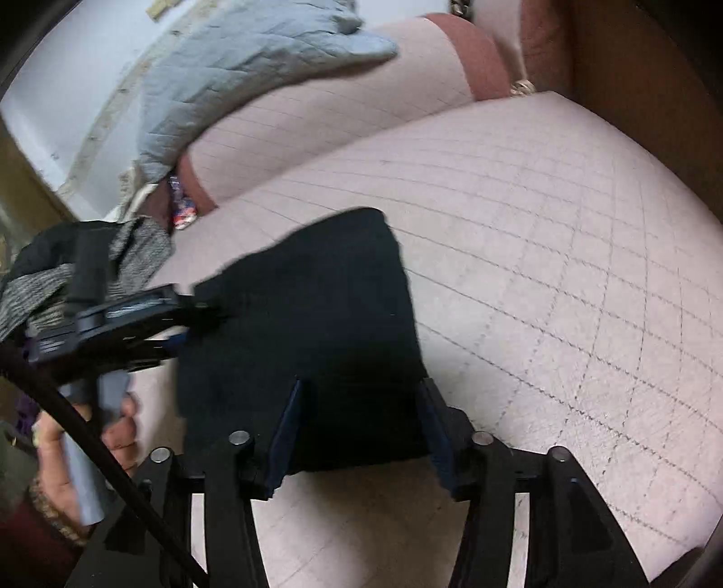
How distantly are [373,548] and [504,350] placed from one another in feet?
0.47

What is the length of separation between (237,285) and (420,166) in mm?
257

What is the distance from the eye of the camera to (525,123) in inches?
11.38

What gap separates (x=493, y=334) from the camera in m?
0.16

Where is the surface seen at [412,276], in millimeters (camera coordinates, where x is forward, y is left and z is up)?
(220, -44, 29)

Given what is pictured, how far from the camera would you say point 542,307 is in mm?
156

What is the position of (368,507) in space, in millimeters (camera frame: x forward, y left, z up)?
(135, -6, -114)

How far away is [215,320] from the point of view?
0.677 feet

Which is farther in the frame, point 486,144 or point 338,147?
point 338,147

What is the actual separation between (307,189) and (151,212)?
48.8 centimetres

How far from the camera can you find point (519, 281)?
17.4cm

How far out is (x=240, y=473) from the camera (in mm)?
65

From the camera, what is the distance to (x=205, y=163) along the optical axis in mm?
523

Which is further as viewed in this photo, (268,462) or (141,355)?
(141,355)

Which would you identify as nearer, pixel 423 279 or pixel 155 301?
pixel 155 301

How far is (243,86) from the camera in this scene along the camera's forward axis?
38.9 cm

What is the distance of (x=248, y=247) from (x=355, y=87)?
0.37 metres
